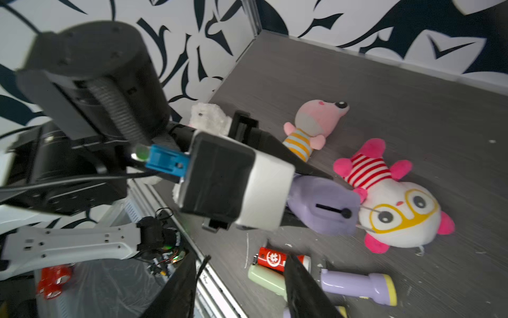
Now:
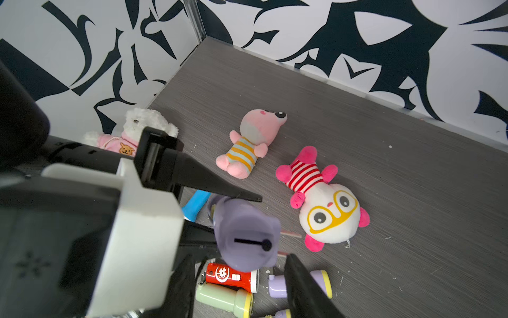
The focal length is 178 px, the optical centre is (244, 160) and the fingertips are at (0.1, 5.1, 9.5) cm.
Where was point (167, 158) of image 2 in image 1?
[253, 134]
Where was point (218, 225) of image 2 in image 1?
[298, 193]
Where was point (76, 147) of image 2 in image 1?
[183, 127]
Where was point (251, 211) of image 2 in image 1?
[330, 182]
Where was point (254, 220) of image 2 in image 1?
[335, 190]
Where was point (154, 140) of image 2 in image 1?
[242, 121]
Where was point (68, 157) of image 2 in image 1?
[179, 134]
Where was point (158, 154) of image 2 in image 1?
[245, 132]
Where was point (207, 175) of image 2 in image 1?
[285, 151]
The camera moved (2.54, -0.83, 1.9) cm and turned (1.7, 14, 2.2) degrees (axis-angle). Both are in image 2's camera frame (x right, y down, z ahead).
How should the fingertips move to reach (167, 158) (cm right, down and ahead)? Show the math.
Same point in image 1: (253, 134)
Lens distortion: small
With the camera's turn undone = (253, 134) rotated by (-1.7, -14, -2.2) degrees = (208, 139)
Shift in x = 208 - 167 = 41 px
Pixels from centre = 208 - 244 = -36 px
Depth = (focal length * move right - pixels from centre * move ahead) / shift = (178 * 2.54 - (-36) * 1.9) / 41 = (452.12 - (-68.4)) / 41 = 520.52 / 41 = 12.7 cm
Right of the camera = (x - centre x) * depth / focal length = (167 - 244) * 12.7 / 178 = -5.5 cm
Down from the camera = (y - centre y) * depth / focal length = (158 - 160) * 12.7 / 178 = -0.1 cm
From the fingertips = (right, down, depth) - fingertips = (-5.5, -0.1, 12.7) - (0.1, 5.1, 9.5) = (-5.6, -5.2, 3.2) cm
Between the fingers? no
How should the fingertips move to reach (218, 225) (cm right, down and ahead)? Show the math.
Same point in image 1: (298, 193)
Lens distortion: small
With the camera's turn undone = (298, 193) rotated by (-1.7, -14, -2.2) degrees = (254, 196)
Shift in x = 254 - 218 = 36 px
Pixels from centre = 254 - 244 = 10 px
Depth = (focal length * move right - pixels from centre * move ahead) / shift = (178 * 2.54 - 10 * 1.9) / 36 = (452.12 - 19) / 36 = 433.12 / 36 = 12.0 cm
Right of the camera: about -1.8 cm
Down from the camera: about 4.1 cm
From the fingertips = (right, down, depth) - fingertips = (-1.8, 4.1, 12.0) - (0.1, 5.1, 9.5) = (-1.9, -1.0, 2.5) cm
Between the fingers? no
